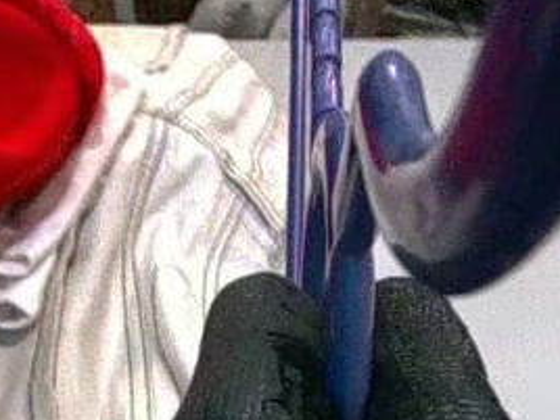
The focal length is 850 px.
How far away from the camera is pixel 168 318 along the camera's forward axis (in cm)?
33.7

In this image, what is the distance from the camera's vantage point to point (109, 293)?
1.144ft

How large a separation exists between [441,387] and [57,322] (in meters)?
0.284

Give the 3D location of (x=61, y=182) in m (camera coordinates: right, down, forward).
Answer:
(-0.097, -0.012, 0.376)

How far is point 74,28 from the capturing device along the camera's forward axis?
37.3 centimetres

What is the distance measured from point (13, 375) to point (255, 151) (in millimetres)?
226

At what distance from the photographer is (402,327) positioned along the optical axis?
2.97 inches

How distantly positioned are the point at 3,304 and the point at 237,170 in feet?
0.500

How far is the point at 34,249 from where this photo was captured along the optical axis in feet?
1.148

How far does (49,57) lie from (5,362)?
12.7 cm

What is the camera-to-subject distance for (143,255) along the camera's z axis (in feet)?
1.220

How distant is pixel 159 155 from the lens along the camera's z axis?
414 millimetres

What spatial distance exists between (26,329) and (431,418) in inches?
11.70

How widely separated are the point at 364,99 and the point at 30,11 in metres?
0.322

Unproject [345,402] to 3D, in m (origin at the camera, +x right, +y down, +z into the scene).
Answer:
(0.006, 0.017, 0.073)

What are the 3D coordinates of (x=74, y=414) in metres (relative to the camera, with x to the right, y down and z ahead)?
(-0.076, 0.075, 0.306)

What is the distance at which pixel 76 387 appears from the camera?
0.314 meters

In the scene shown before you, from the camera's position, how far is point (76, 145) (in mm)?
382
